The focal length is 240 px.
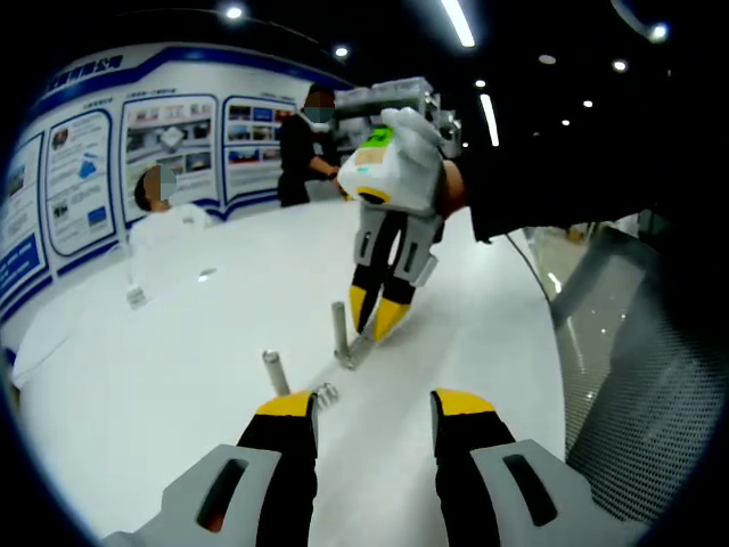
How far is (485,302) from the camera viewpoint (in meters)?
0.319

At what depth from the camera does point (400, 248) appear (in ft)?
0.699

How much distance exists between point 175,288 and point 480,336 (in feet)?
1.653

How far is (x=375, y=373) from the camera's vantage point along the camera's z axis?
20.8 cm

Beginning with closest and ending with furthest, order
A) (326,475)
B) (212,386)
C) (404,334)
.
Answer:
1. (326,475)
2. (212,386)
3. (404,334)

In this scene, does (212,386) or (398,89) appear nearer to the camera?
(212,386)

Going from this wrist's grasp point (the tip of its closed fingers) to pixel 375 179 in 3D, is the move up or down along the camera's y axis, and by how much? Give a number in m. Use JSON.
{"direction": "up", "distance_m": 0.127}

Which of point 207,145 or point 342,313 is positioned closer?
point 342,313

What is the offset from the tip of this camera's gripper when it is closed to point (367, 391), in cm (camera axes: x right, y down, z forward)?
(-0.6, 3.5, 7.3)

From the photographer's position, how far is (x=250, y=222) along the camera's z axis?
0.890 m

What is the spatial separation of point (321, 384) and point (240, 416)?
77 mm

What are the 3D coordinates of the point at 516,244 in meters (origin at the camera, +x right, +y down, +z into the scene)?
(0.419, -0.103, 0.595)

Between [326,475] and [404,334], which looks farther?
[404,334]

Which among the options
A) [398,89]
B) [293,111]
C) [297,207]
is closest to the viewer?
[297,207]

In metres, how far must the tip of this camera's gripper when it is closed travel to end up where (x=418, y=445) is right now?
0.070

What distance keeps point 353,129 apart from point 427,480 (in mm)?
3258

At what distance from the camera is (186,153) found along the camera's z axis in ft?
4.457

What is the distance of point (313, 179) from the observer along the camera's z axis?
4.630 feet

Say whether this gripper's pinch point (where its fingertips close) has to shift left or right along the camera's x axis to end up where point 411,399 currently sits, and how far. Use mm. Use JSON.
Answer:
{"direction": "right", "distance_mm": 31}

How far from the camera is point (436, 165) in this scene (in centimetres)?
16.5

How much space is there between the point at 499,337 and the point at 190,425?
1.064 feet

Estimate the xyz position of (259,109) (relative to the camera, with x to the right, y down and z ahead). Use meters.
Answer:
(-1.111, -1.709, 1.787)

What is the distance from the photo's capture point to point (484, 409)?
3.21 inches

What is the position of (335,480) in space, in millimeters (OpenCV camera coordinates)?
(-22, 128, 115)

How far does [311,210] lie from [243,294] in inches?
33.50

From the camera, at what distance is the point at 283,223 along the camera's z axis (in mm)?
826
